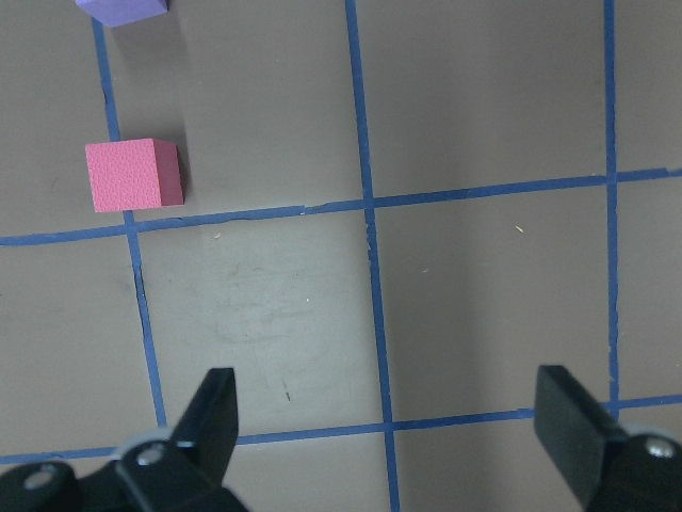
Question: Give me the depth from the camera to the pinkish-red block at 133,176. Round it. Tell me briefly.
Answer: Depth: 43cm.

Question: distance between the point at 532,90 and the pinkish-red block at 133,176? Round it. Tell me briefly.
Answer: Around 38cm, point to point.

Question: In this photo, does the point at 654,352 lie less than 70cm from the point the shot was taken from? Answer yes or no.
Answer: yes

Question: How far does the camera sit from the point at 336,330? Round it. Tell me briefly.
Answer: Somewhere near 52cm.

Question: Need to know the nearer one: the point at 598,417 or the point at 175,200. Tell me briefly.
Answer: I'd say the point at 598,417.

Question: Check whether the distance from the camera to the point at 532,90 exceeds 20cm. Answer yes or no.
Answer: yes

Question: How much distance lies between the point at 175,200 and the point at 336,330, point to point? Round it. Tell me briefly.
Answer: Roughly 20cm.

